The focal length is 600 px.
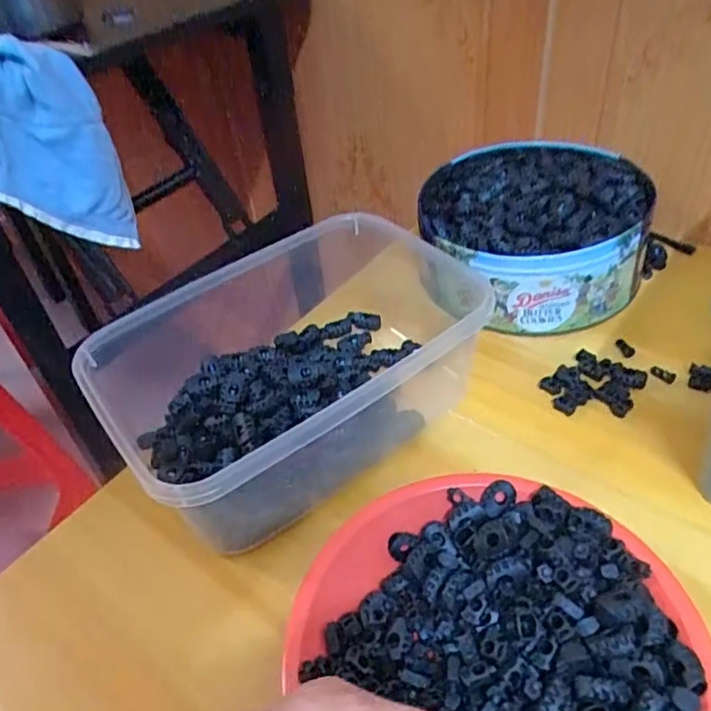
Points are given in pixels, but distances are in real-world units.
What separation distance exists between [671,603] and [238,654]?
0.224 meters

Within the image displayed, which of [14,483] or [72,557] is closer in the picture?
[72,557]

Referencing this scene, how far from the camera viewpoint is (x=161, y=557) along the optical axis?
1.200 ft

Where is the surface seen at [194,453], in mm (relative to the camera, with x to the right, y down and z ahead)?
(-104, 63, 391)

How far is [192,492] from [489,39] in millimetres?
533

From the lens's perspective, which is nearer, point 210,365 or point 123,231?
point 210,365

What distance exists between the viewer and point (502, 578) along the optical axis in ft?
0.993

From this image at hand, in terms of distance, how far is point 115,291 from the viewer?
591mm

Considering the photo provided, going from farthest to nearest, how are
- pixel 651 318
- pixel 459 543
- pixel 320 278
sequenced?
pixel 320 278 > pixel 651 318 > pixel 459 543

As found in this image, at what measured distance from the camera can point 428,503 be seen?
13.83 inches

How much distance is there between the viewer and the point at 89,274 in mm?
569

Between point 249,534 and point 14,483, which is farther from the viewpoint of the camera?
point 14,483

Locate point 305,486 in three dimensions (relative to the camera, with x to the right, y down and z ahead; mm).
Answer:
(-30, 80, 370)

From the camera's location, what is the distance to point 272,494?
1.187ft

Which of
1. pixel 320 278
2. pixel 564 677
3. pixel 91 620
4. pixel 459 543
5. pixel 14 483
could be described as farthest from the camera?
pixel 14 483

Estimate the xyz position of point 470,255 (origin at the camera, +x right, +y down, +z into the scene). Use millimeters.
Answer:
(86, -74, 449)

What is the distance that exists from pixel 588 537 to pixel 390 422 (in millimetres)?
142

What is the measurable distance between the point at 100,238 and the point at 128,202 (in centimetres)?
3.9

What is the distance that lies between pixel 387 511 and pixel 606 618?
4.82 inches

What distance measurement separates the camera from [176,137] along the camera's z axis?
1.993 feet

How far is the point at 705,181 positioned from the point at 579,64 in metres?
0.151

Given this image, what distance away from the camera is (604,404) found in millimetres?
421

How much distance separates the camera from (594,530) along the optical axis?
0.316m
